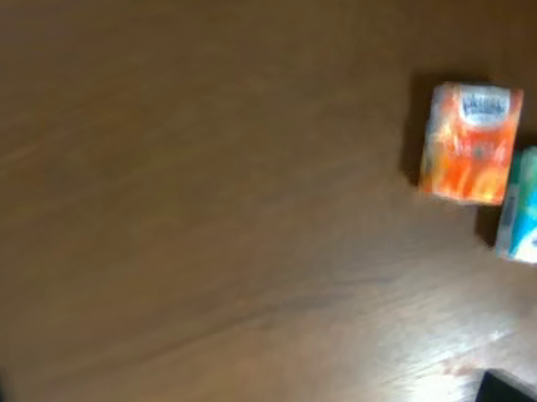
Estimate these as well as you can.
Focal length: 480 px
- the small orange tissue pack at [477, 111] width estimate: 0.06 m
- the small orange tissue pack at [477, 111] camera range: 0.32 m
